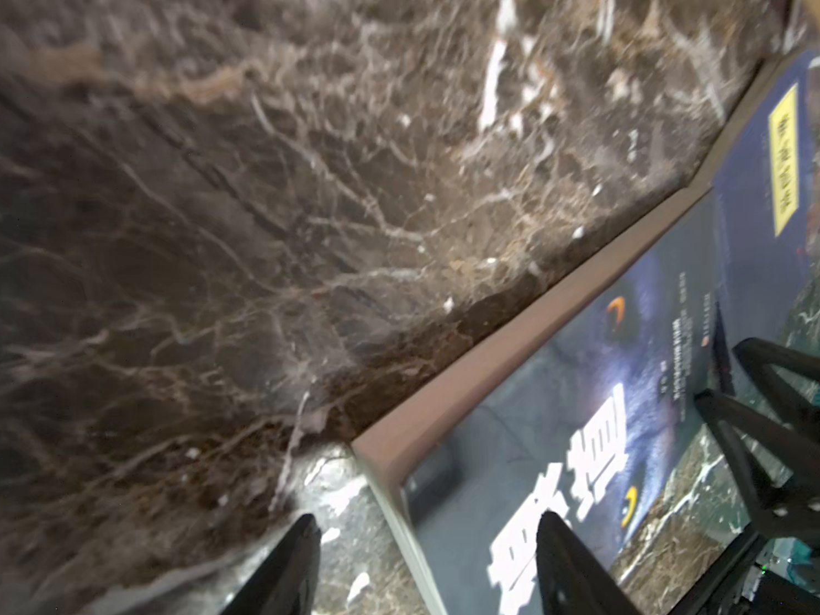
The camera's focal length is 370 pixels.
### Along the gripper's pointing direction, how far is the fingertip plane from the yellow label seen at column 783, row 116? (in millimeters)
roughly 199 mm

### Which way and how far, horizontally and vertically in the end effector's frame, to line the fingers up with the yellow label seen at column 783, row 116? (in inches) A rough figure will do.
9 in to the right / 4 in up

